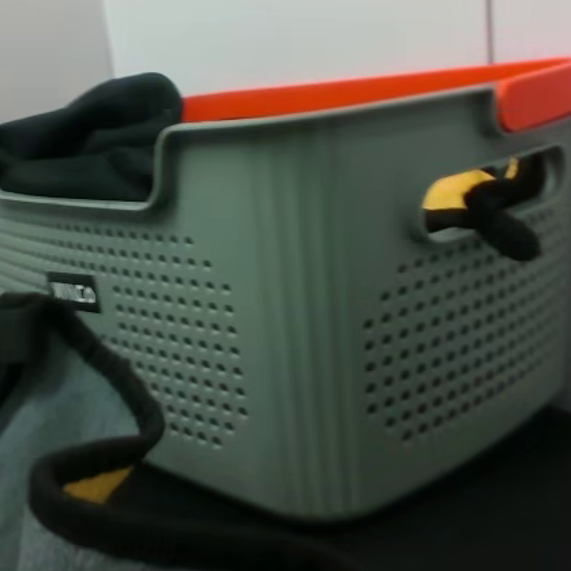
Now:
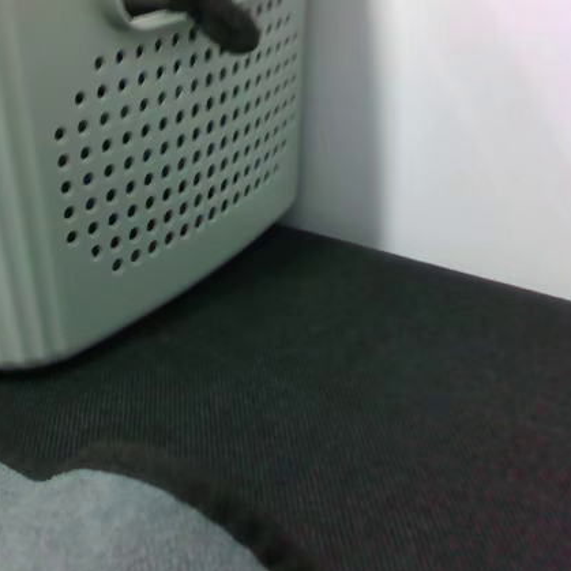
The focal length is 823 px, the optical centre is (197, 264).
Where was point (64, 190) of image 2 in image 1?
[368, 369]
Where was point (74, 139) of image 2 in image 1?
[378, 328]
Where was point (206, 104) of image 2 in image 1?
[486, 299]
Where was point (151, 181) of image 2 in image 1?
[438, 364]
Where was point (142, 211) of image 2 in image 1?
[429, 390]
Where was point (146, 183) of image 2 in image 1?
[434, 365]
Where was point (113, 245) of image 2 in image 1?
[404, 418]
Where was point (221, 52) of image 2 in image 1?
[500, 256]
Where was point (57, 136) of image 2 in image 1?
[366, 326]
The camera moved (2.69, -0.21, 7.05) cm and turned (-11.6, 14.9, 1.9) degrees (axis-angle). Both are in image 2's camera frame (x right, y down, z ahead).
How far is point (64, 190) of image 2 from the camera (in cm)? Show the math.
In image 1: (368, 369)
Lens distortion: small
With the camera's turn undone = (368, 369) rotated by (11.6, -14.9, -1.9) degrees = (151, 198)
Parallax in x = 151 - 64 = 87 px
Pixels from centre = 151 - 197 = -46 px
Depth = (focal length * move right - pixels from centre * move ahead) / parallax = (823 * 2.69 - (-46) * 7.05) / 87 = (2213.87 - (-324.3)) / 87 = 2538.17 / 87 = 29.2 cm
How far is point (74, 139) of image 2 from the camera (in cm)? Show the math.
In image 1: (378, 328)
Lens distortion: small
With the camera's turn undone = (378, 328) rotated by (11.6, -14.9, -1.9) degrees = (160, 158)
Parallax in x = 160 - 74 = 86 px
Pixels from centre = 160 - 197 = -37 px
Depth = (focal length * move right - pixels from centre * move ahead) / parallax = (823 * 2.69 - (-37) * 7.05) / 86 = (2213.87 - (-260.85)) / 86 = 2474.72 / 86 = 28.8 cm
